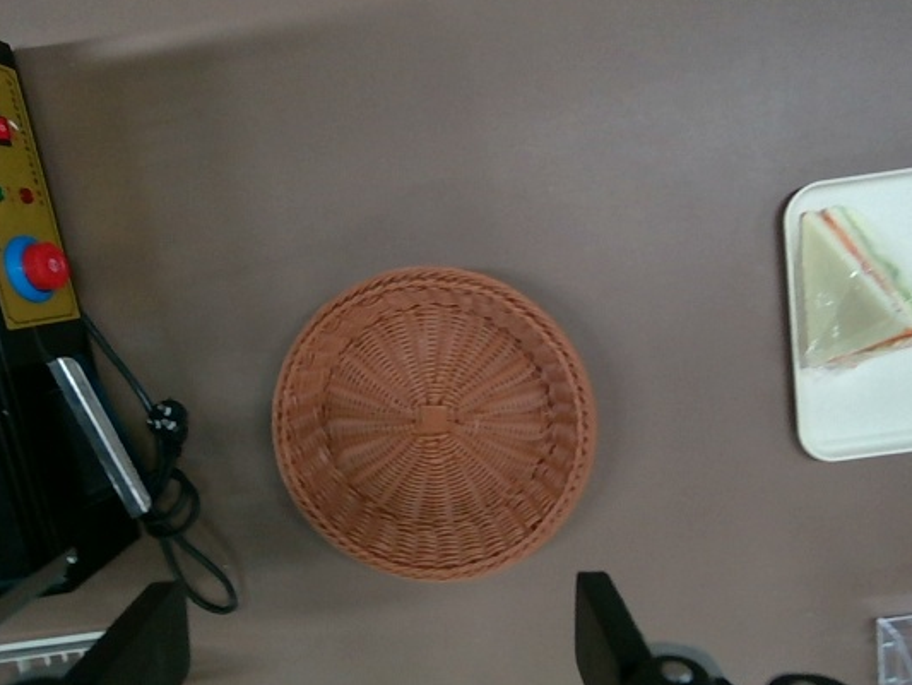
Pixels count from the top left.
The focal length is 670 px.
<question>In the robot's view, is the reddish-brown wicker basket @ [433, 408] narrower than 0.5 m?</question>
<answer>yes</answer>
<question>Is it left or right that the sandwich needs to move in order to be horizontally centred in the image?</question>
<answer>left</answer>
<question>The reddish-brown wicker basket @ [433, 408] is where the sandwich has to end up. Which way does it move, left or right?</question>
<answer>left</answer>
